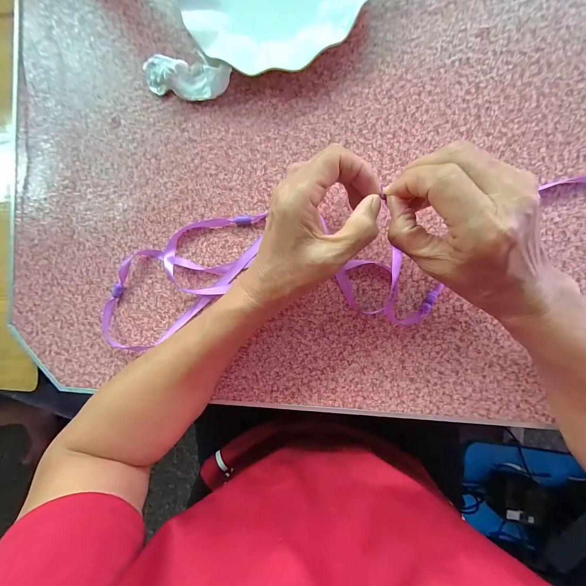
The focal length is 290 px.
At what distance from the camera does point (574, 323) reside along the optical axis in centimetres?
19.2

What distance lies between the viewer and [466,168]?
16.6cm

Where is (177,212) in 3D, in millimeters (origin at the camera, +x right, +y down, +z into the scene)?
(-122, -85, 302)

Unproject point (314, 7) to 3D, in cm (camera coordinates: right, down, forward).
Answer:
(2.0, -27.3, 27.3)

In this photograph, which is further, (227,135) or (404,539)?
(227,135)

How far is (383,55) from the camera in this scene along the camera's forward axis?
0.911ft

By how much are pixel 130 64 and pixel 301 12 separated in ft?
0.613

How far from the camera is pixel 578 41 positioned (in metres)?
0.258

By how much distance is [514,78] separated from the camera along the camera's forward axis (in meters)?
0.264

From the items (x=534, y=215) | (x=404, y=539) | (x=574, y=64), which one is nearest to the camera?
(x=534, y=215)

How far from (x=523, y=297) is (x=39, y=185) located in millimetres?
460

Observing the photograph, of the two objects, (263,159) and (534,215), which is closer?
(534,215)

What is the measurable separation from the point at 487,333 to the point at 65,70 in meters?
0.514

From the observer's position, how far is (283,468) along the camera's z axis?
0.297 metres

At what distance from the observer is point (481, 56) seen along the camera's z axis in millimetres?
267

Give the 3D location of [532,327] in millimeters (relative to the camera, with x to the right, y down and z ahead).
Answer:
(162, 23, 193)

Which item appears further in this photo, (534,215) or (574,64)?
(574,64)

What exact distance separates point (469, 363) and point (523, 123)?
22.8 cm

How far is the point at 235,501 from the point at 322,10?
17.91 inches

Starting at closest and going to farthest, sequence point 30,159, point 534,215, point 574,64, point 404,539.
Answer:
point 534,215
point 404,539
point 574,64
point 30,159

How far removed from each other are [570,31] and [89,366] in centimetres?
57.4

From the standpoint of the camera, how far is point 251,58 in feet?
0.908

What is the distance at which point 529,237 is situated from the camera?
167mm
